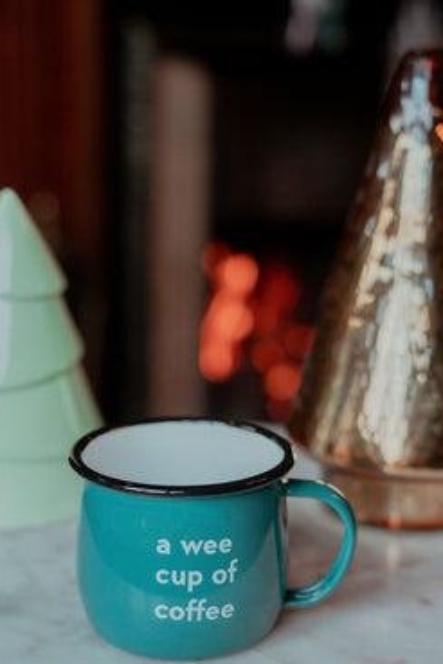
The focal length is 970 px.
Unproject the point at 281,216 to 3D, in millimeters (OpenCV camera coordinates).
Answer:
(142, -272, 2301)

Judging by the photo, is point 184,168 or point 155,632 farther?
point 184,168

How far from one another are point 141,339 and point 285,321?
51cm

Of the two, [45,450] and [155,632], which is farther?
[45,450]

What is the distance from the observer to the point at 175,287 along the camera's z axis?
204 cm

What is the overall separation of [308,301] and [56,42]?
95cm

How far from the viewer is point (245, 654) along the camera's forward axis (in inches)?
19.3

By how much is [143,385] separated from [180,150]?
494mm

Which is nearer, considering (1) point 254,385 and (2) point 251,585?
(2) point 251,585

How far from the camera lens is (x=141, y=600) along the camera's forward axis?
0.47 metres

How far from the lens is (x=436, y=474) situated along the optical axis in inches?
23.6

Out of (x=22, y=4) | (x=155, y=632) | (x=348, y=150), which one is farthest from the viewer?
(x=348, y=150)

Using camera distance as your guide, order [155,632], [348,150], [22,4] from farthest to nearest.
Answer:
1. [348,150]
2. [22,4]
3. [155,632]

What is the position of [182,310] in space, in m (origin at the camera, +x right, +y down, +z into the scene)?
(-0.08, -0.05, 2.07)

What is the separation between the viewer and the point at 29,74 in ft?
5.62

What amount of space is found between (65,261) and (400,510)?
127 cm

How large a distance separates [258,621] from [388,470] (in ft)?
0.50

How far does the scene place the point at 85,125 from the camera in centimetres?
180

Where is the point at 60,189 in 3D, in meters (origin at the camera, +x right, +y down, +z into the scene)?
(-0.30, -0.27, 1.80)

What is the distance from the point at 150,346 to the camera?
2.01 metres

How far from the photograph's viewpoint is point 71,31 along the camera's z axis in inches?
68.6

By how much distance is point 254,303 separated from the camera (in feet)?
7.50
